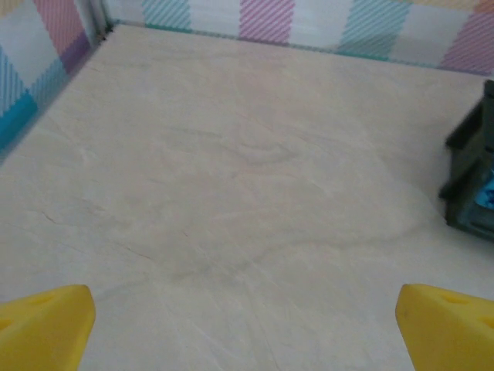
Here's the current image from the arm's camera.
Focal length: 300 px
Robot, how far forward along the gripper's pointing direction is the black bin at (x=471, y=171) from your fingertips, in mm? about 206 millimeters
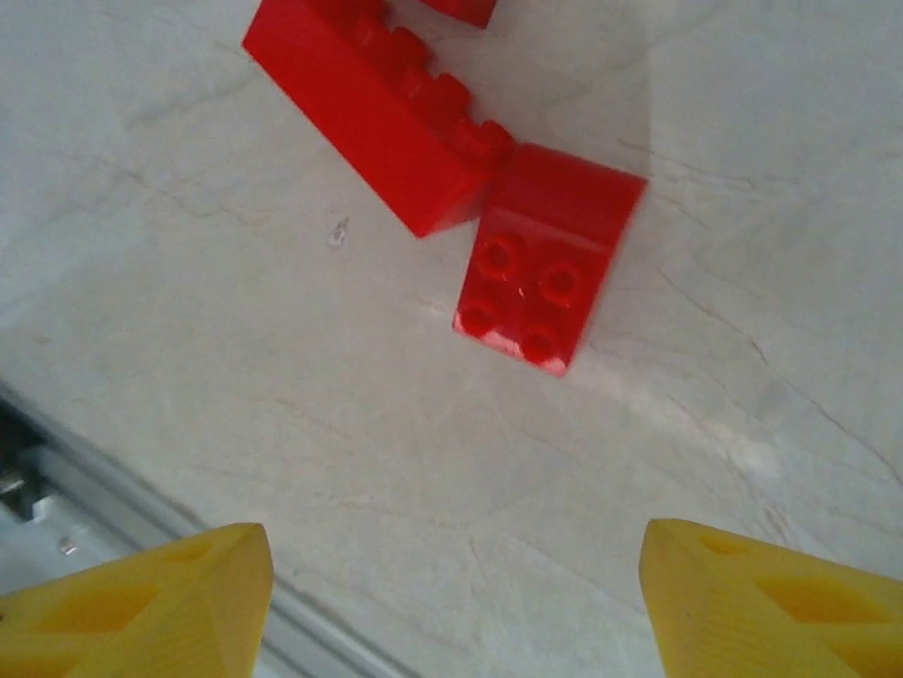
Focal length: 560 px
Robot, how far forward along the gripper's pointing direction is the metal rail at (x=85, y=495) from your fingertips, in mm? about 166 millimeters
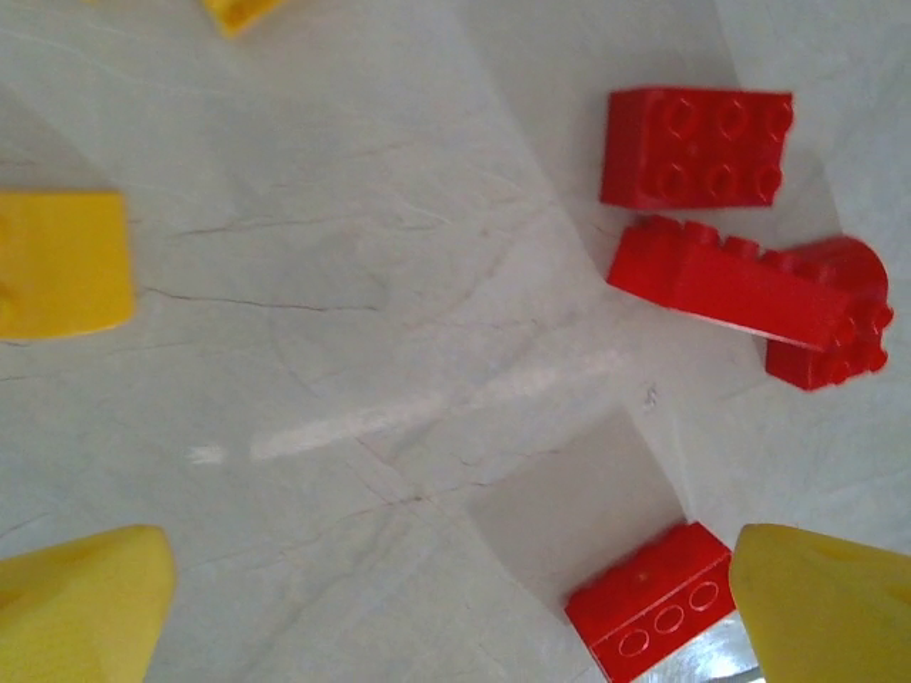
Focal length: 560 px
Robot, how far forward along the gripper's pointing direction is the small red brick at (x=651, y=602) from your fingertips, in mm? about 71 millimeters
